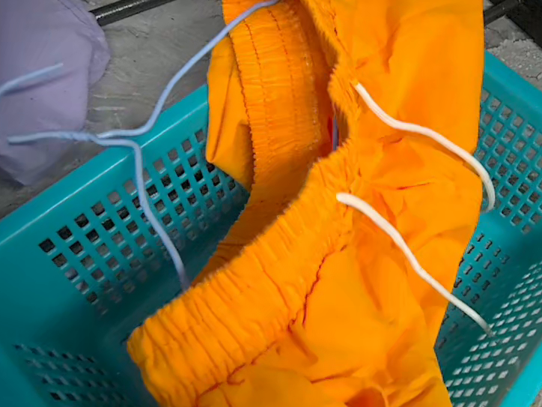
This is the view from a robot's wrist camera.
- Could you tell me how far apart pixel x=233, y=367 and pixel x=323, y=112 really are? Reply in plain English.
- The distance of pixel x=233, y=367 from pixel x=323, y=112 is about 17.2 cm.
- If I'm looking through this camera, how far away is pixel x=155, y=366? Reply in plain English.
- Relative to the camera, pixel x=155, y=366 sits at a depth of 20.1 cm.
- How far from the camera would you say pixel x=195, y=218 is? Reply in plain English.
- Pixel x=195, y=218 lies at roughly 37.4 cm from the camera.
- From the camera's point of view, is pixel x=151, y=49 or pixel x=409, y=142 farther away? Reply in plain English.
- Of pixel x=409, y=142 and pixel x=151, y=49, the more distant from the viewpoint is pixel x=151, y=49.
